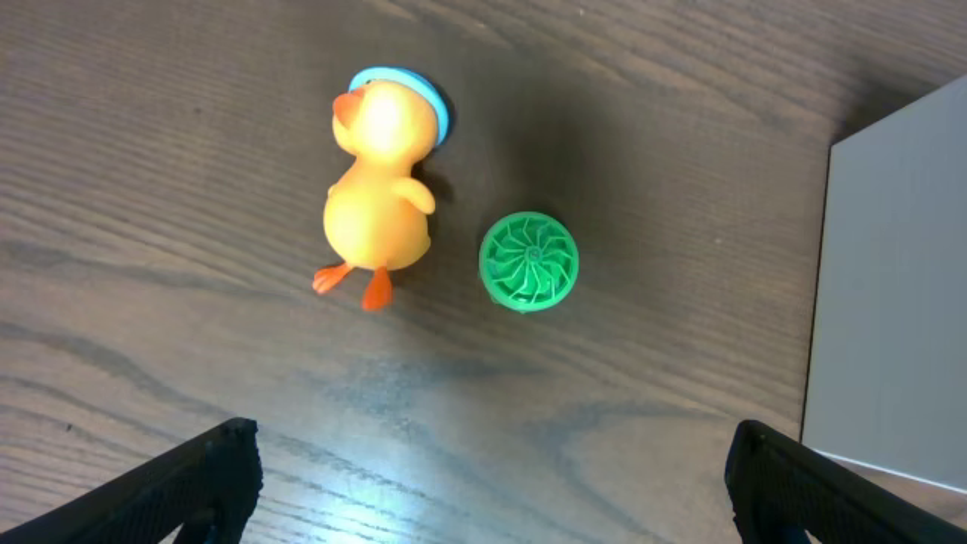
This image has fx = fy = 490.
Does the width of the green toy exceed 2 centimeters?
Yes
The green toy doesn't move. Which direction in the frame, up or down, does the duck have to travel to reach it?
down
